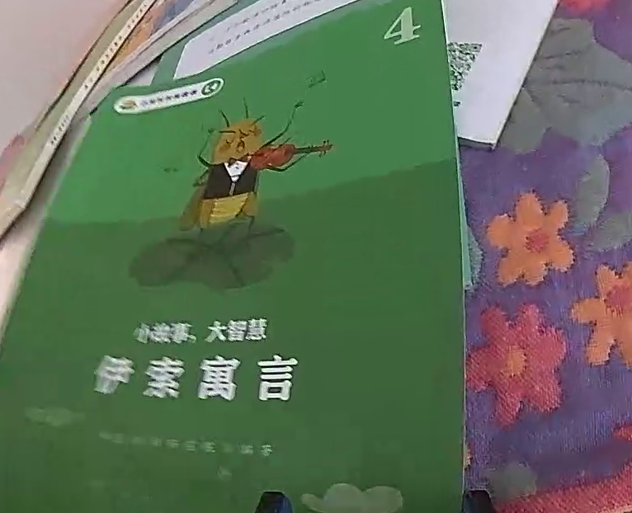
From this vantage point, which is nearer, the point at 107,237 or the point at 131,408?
the point at 131,408

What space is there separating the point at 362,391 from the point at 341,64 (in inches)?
5.04

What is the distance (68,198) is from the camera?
23.3 centimetres

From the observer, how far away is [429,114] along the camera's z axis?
6.23 inches

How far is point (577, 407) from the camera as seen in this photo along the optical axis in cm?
9.9

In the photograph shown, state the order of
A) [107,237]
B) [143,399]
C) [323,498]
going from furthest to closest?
[107,237] > [143,399] > [323,498]

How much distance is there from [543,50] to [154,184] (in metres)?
0.159

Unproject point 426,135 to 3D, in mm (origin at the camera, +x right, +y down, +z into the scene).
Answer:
(34, -39, 154)

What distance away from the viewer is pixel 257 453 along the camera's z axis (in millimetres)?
131

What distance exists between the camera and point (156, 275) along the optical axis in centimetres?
18.3

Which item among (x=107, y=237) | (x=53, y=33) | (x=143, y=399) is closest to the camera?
(x=143, y=399)

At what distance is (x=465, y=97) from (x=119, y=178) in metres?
0.155

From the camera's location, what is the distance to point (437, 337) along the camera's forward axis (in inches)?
4.89

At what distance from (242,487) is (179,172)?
0.132 m

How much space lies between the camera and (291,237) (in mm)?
162

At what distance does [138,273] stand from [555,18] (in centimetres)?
17.6

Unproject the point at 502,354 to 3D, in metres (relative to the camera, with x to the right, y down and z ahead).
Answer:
(0.044, 0.022, 0.114)

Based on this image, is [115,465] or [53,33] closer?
[115,465]

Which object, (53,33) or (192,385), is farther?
(53,33)

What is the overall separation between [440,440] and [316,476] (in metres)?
0.034

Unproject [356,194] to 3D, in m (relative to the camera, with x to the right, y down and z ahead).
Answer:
(0.012, -0.019, 0.157)

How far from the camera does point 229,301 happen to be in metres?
0.162

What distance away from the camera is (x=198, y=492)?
0.132 m
